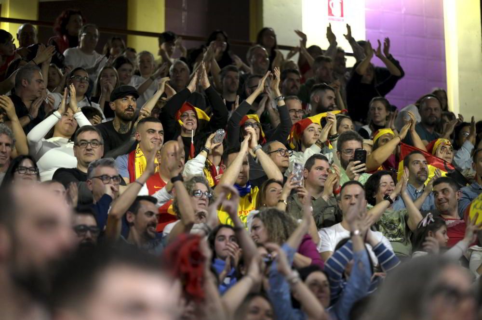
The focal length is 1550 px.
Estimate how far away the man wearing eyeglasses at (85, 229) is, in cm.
728.1
